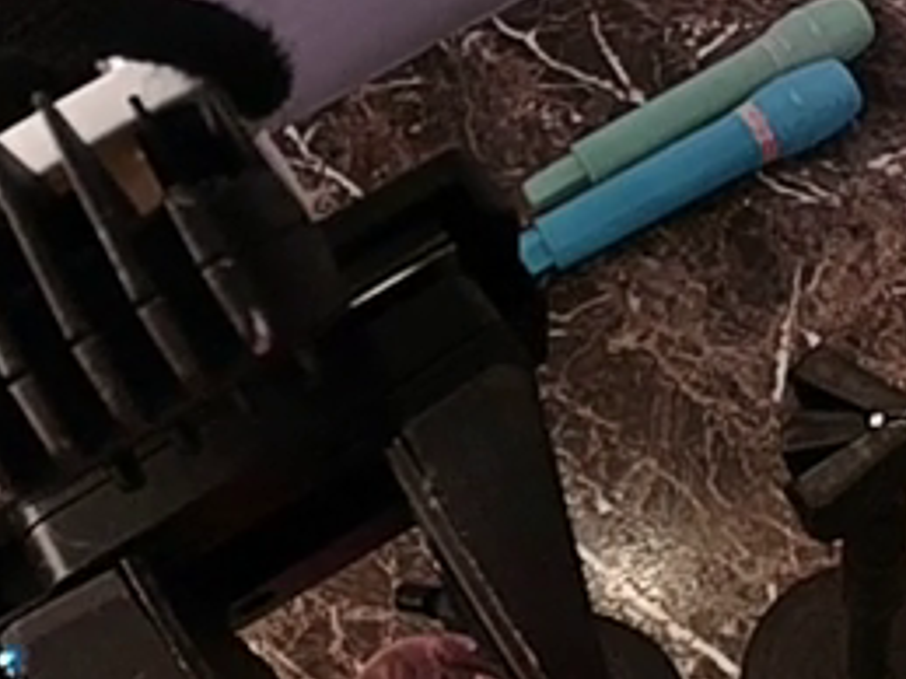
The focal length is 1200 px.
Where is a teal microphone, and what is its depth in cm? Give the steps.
Position in the image: (820, 29)
Edge pixels: (525, 183), (869, 11)
Size in pixels = √((869 - 525)² + (183 - 11)²) = 385 px
True size ≈ 23.3 cm
Distance from the camera = focal length × true size / size in pixels = 1200 × 23.3 / 385 = 72.6 cm
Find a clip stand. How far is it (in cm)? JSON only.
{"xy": [872, 649], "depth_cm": 43.2}
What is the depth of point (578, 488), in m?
0.580
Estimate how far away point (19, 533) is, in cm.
14.8
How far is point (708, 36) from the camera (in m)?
0.776
